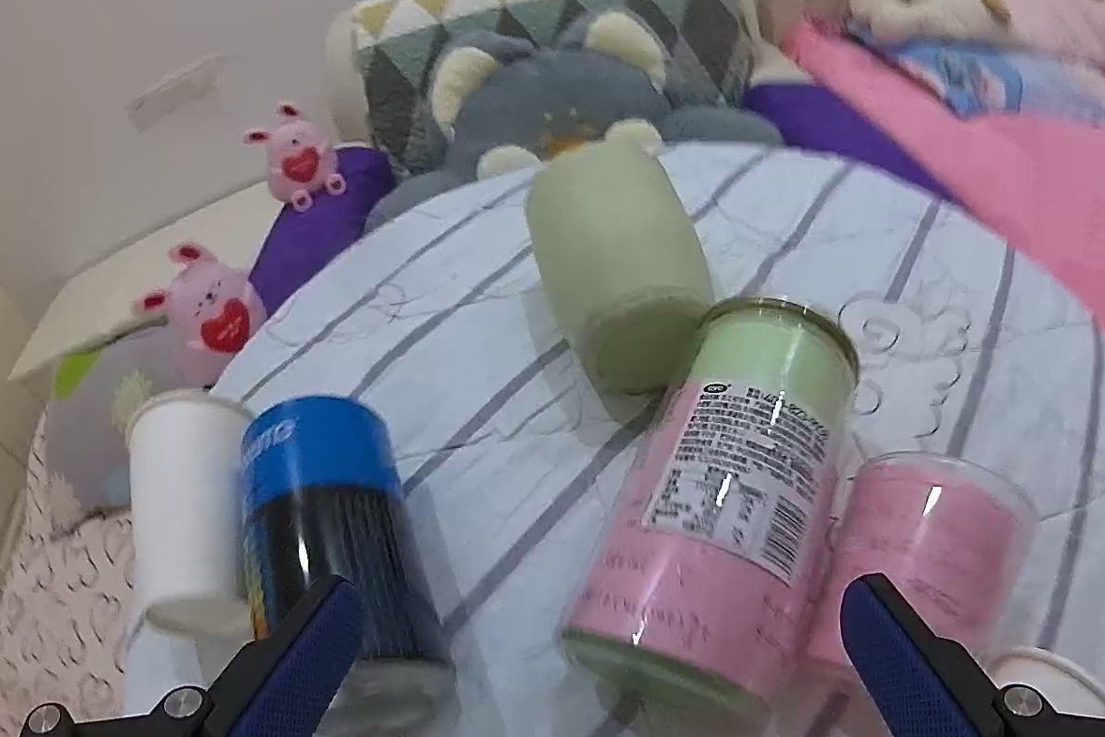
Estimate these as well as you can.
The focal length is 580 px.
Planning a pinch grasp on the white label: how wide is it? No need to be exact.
4cm.
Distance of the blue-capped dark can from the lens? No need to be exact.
17cm.
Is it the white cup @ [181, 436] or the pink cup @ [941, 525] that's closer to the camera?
The pink cup.
